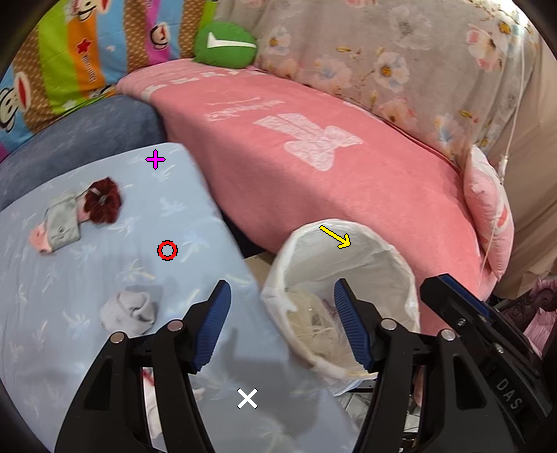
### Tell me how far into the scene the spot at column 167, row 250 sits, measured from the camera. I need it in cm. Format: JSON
{"estimate_cm": 26.1}

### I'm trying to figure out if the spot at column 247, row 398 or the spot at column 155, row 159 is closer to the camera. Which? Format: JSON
{"estimate": "spot at column 247, row 398"}

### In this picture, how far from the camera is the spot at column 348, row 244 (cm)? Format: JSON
{"estimate_cm": 38.0}

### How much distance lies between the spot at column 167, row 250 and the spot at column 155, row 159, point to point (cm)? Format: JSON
{"estimate_cm": 23.0}

